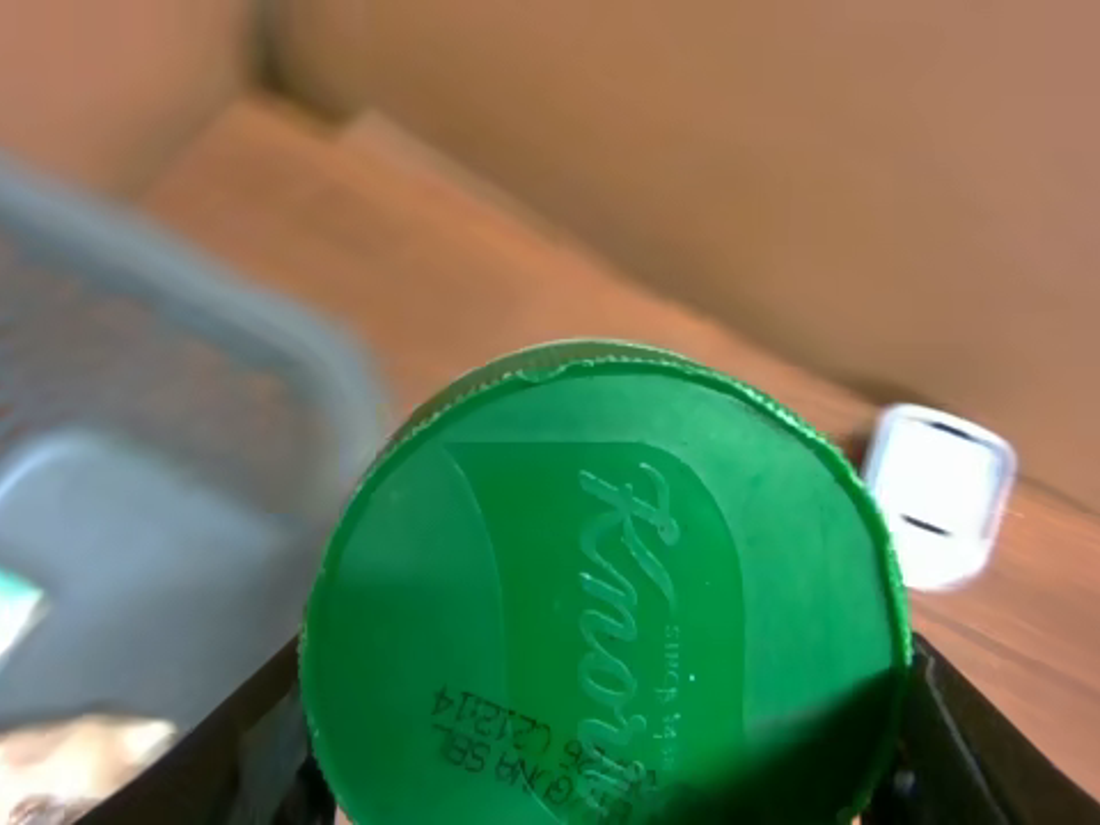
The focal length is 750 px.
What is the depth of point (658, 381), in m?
0.074
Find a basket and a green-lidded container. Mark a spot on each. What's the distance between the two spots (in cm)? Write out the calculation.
Basket: pixel (33, 390), depth ≈ 44.7 cm
Green-lidded container: pixel (606, 596), depth ≈ 7.4 cm
Difference in the image plane ≈ 32.7 cm
Depth difference = 44.7 - 7.4 = 37.3 cm
Straight-line distance = √(difference in the image plane² + depth difference²) = √(32.7² + 37.3²) = 49.6 cm
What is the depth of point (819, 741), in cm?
7.5
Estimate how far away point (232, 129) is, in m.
0.678
